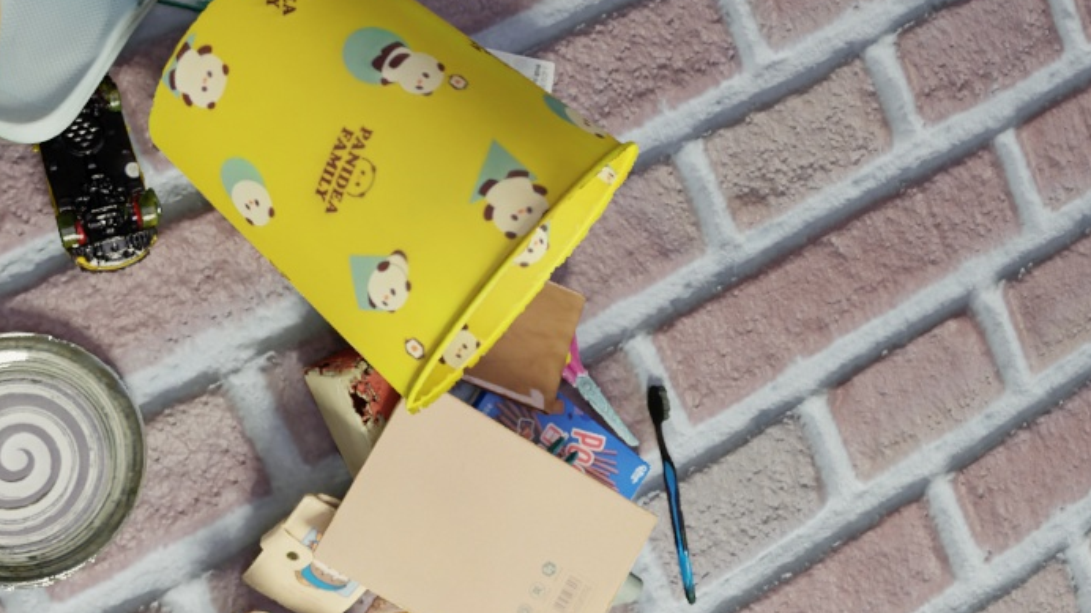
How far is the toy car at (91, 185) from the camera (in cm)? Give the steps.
Edge pixels: (87, 101), (145, 258)
Actual span ~ 11.7 cm
Span in the image = sqrt((145 - 87)**2 + (258 - 101)**2) = 167 px
Focal length ~ 1450 px
Depth = focal length * actual span / span in the image = 1450 * 11.7 / 167 = 101.6 cm
